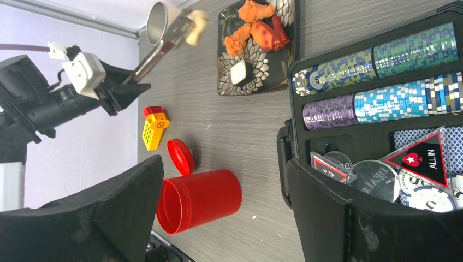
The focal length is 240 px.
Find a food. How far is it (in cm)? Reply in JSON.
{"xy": [235, 41], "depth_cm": 47.2}
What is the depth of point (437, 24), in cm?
23.6
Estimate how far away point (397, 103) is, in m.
0.254
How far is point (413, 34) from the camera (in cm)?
24.8
